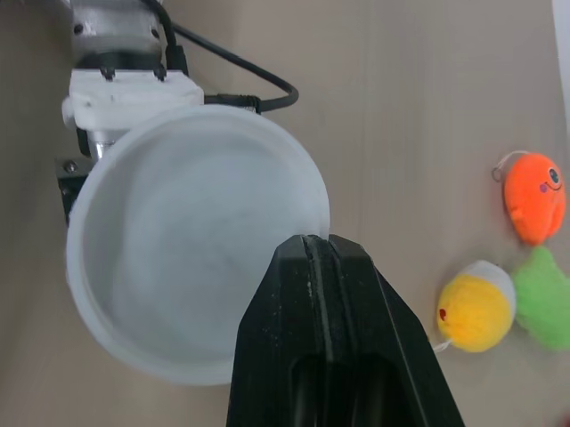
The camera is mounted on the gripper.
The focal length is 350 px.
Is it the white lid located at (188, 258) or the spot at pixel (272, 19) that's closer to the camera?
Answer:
The white lid located at (188, 258).
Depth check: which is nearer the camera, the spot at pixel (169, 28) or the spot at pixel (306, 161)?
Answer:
The spot at pixel (306, 161).
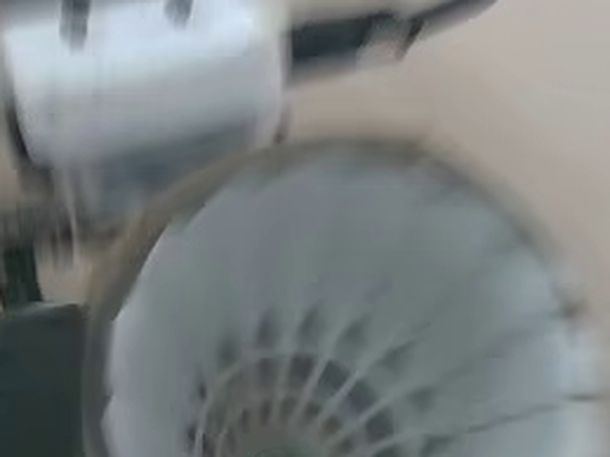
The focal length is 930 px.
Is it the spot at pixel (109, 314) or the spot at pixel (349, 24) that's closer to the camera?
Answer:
The spot at pixel (109, 314).
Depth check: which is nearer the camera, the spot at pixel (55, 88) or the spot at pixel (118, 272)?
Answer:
The spot at pixel (118, 272).
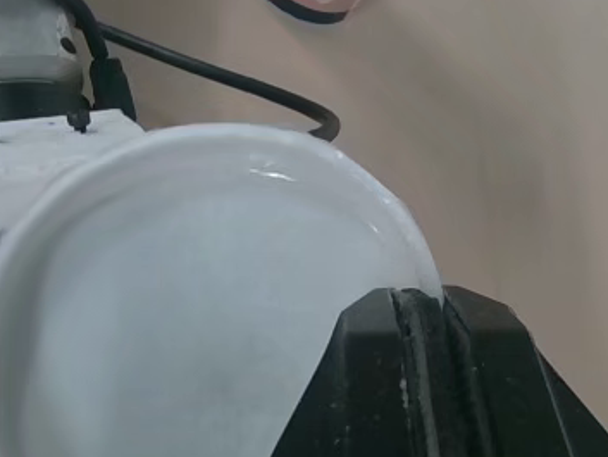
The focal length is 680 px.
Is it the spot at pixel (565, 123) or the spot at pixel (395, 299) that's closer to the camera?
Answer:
The spot at pixel (395, 299).
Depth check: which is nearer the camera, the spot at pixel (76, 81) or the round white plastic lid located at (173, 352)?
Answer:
The round white plastic lid located at (173, 352).
